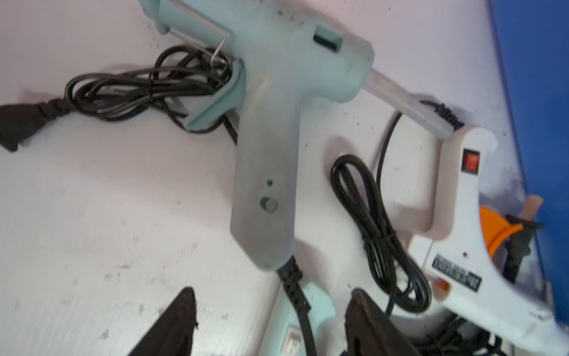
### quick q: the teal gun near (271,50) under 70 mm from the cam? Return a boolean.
False

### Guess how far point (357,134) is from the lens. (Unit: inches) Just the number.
7

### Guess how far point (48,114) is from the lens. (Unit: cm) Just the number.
15

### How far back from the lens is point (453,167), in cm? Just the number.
18

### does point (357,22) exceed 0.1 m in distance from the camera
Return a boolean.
True

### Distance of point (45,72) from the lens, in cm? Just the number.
16

